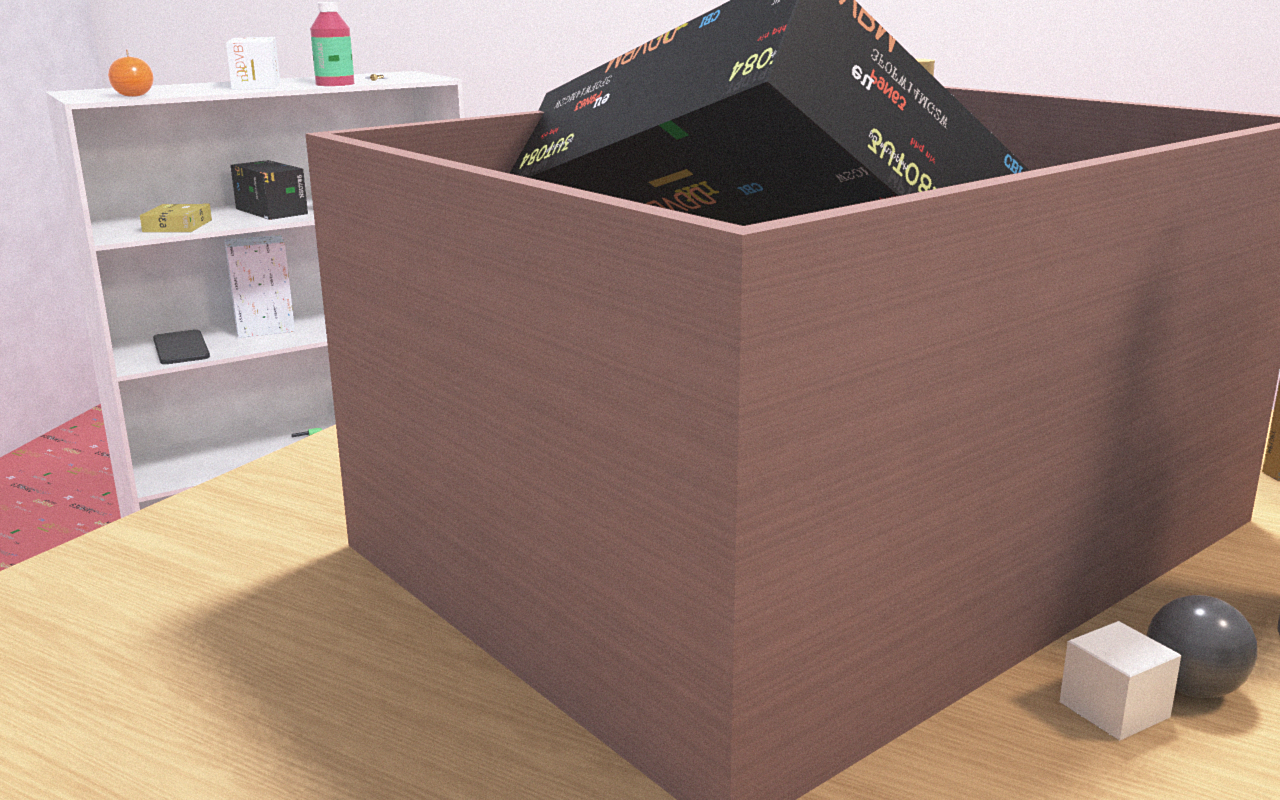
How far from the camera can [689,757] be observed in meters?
0.432

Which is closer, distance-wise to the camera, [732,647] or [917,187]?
[732,647]

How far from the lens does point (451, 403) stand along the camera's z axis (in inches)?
20.20

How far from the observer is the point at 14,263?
3100mm

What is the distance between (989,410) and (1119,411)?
10.4cm

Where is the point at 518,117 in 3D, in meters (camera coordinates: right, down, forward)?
(-0.065, -0.150, 0.629)

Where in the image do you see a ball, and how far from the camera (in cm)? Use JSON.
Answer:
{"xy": [1206, 644], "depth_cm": 48.2}

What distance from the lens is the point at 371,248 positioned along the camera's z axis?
53.9 cm

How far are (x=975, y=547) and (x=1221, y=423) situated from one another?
0.676 ft

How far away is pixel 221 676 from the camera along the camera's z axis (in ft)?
1.722

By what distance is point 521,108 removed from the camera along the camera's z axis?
313.8 cm

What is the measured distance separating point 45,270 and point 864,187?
10.542 ft

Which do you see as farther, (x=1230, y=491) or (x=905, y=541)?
(x=1230, y=491)

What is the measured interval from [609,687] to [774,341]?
0.171m

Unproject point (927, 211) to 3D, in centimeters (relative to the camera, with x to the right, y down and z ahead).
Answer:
(9.7, -6.4, 40.1)

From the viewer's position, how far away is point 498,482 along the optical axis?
0.497 meters

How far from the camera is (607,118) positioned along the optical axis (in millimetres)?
566

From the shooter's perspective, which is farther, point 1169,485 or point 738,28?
point 1169,485
